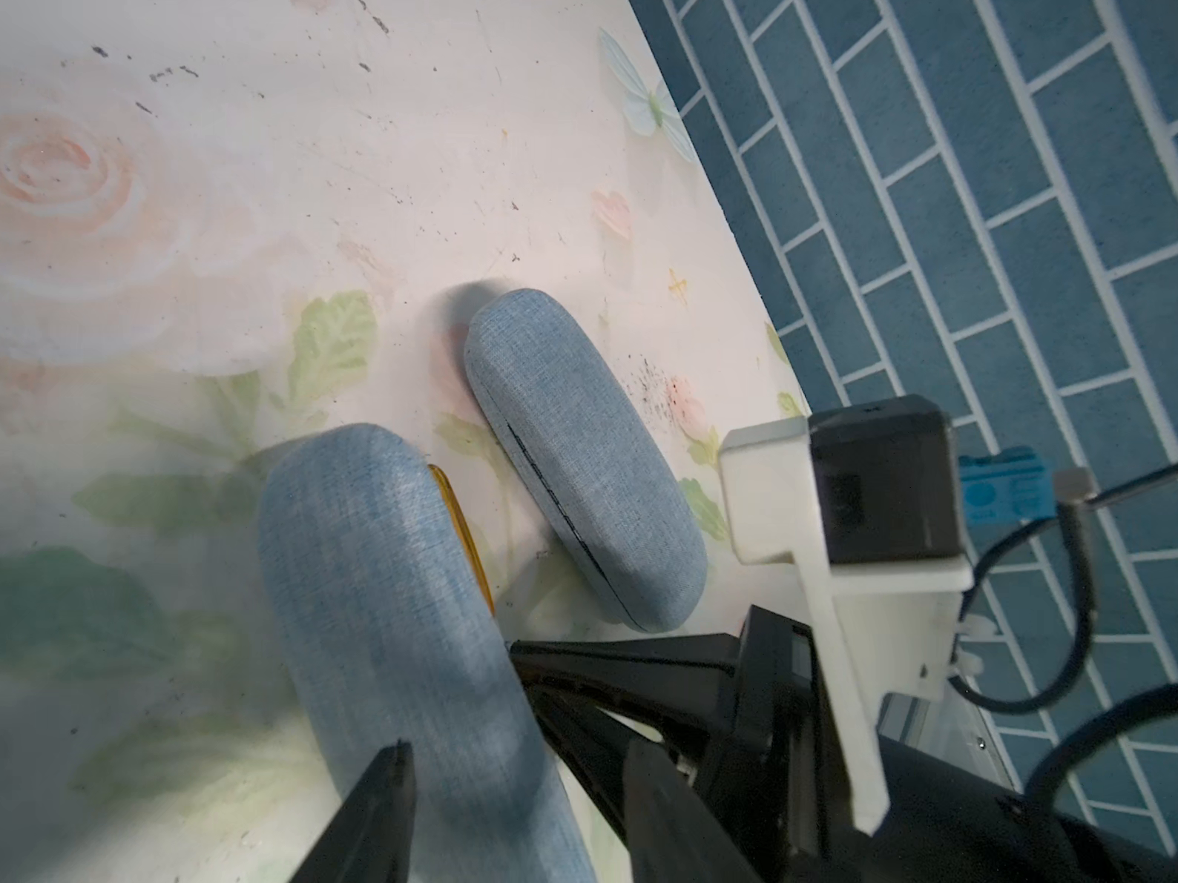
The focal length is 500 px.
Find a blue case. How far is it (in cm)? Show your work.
Pixel: (561, 414)
Opposite edges: (491, 302), (686, 618)
Size in pixels = sqrt((686 - 491)^2 + (618 - 302)^2) = 371 px
Actual size: about 15.4 cm
Depth = focal length * actual size / size in pixels = 500 * 15.4 / 371 = 20.8 cm
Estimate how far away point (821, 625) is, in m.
0.109
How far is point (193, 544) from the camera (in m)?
0.152
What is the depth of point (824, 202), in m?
0.426
